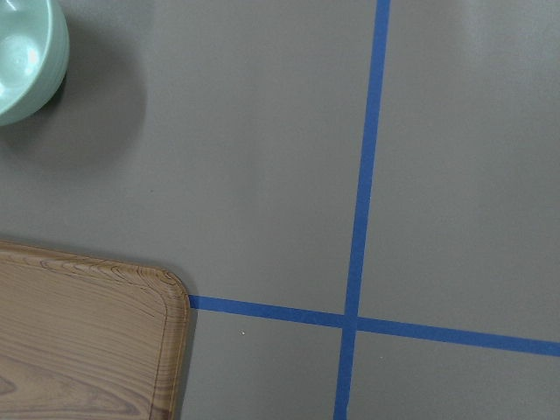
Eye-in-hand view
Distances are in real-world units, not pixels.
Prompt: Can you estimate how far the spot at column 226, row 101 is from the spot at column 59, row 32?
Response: About 124 mm.

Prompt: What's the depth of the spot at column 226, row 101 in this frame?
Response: About 317 mm.

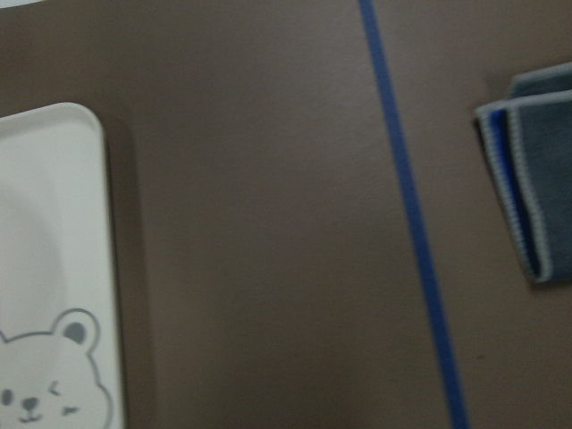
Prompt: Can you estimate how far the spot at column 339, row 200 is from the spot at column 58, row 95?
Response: About 238 mm.

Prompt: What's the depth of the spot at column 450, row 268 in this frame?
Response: About 264 mm.

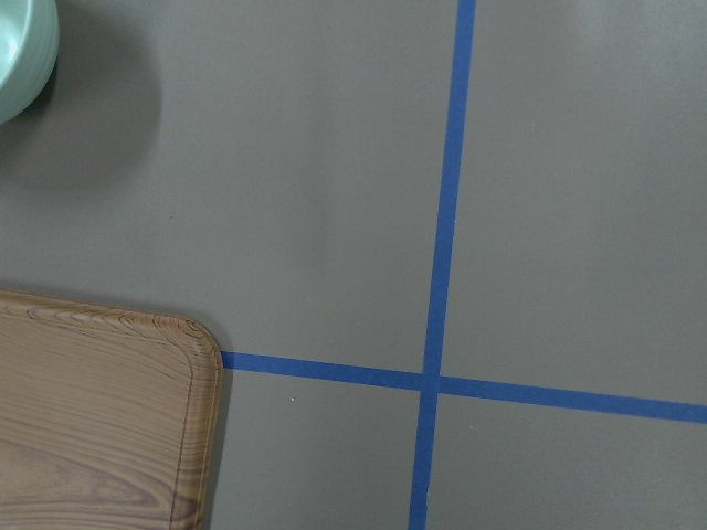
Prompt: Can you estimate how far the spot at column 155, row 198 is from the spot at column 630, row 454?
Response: About 311 mm.

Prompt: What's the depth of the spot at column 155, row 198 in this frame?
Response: About 311 mm.

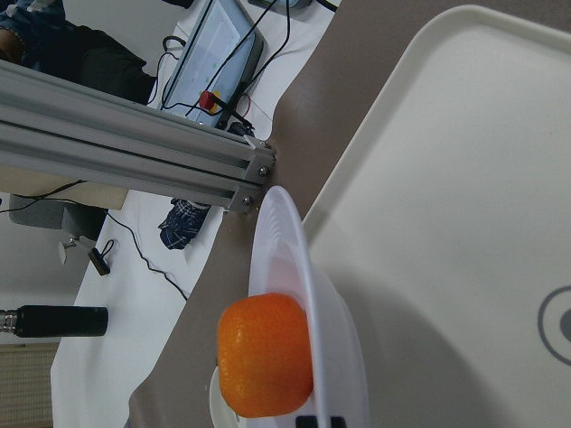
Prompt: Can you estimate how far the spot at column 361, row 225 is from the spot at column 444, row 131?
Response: About 82 mm.

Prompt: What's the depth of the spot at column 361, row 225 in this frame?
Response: About 292 mm.

